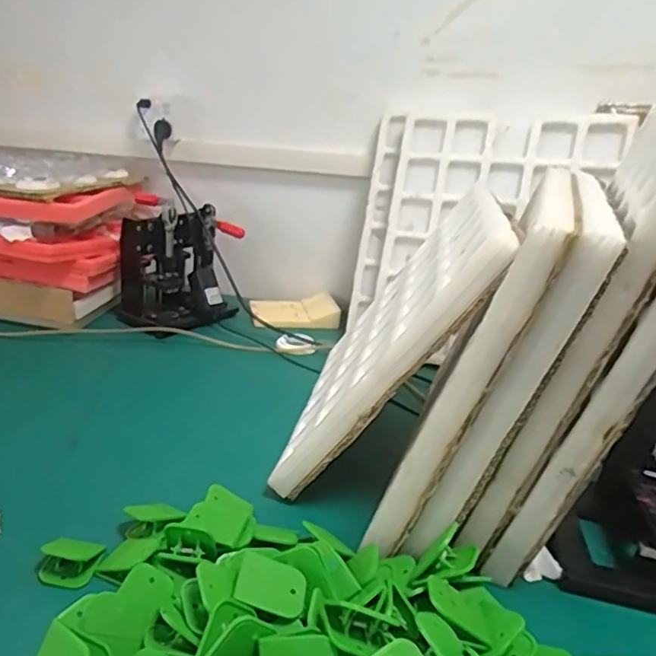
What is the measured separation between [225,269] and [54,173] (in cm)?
37.2

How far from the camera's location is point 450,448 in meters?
0.523

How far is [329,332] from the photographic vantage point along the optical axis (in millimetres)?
1144

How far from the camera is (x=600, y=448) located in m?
0.519

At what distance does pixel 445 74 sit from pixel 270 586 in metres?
0.939

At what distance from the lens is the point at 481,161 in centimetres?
106.7

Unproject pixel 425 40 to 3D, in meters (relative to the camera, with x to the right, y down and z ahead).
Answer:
(0.161, -0.496, 1.118)

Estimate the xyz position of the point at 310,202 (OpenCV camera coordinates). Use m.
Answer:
(-0.041, -0.246, 1.220)

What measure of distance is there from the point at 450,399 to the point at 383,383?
0.097 meters

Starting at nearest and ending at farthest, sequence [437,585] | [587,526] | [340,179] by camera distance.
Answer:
[437,585]
[587,526]
[340,179]

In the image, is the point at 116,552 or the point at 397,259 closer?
the point at 116,552

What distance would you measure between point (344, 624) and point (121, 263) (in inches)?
31.88

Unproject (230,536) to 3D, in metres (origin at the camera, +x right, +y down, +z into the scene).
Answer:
(-0.092, 0.196, 0.544)

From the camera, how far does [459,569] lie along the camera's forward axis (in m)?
0.523

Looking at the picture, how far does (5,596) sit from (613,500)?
62.4cm

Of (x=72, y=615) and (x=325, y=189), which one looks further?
(x=325, y=189)

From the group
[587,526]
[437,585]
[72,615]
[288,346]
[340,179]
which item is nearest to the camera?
[72,615]

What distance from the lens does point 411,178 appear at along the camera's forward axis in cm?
109.0

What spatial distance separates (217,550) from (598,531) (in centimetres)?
42.0

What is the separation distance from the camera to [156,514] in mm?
561

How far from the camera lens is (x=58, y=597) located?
1.631ft

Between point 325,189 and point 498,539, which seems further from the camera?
point 325,189

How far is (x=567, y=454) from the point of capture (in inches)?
20.87
